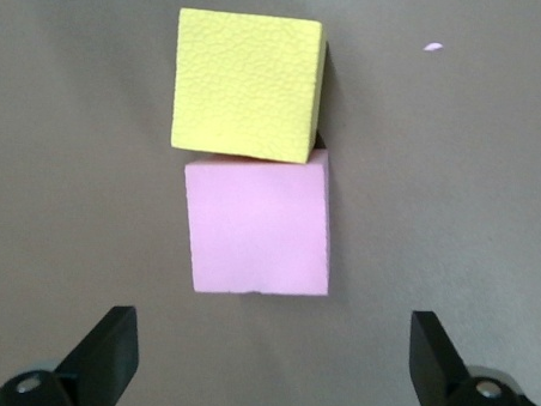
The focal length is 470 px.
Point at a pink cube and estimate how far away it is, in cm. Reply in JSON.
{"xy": [260, 225], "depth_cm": 20.8}
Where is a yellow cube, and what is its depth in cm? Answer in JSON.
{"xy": [247, 85], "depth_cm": 19.8}
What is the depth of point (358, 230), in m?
0.265
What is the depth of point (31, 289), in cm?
28.7
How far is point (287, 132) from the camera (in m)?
0.199
